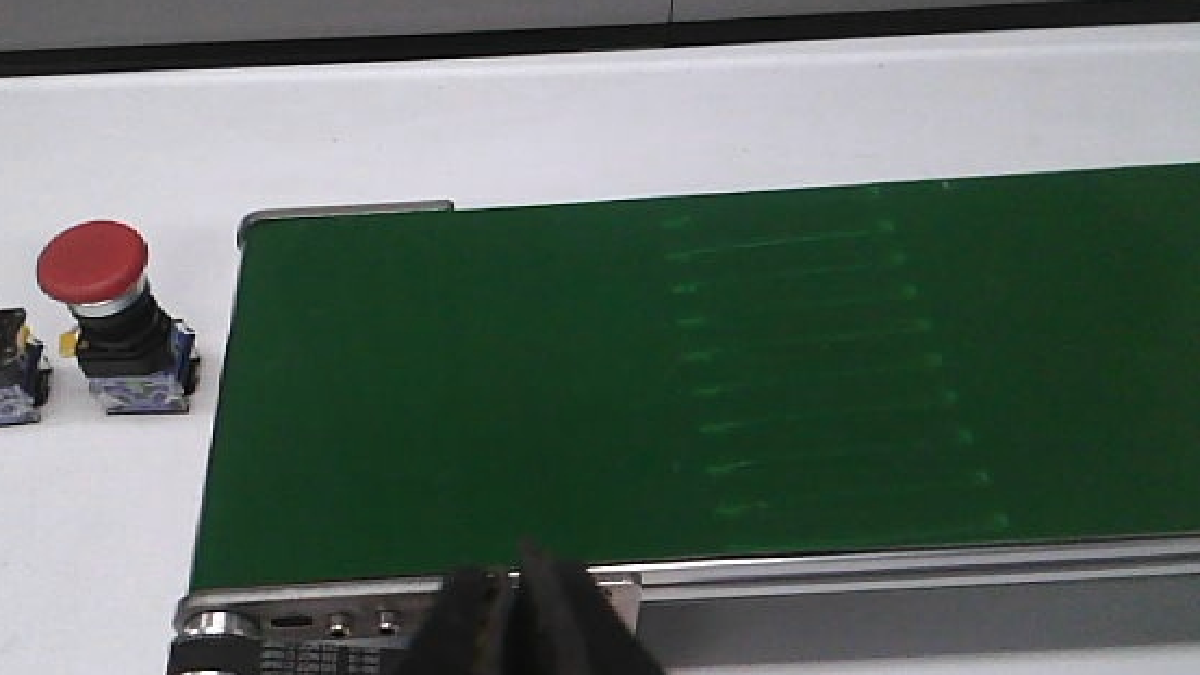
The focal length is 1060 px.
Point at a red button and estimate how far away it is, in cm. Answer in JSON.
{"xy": [96, 259], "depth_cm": 37.5}
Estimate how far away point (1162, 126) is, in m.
0.505
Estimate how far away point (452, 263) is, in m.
0.377
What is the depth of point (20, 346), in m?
0.406
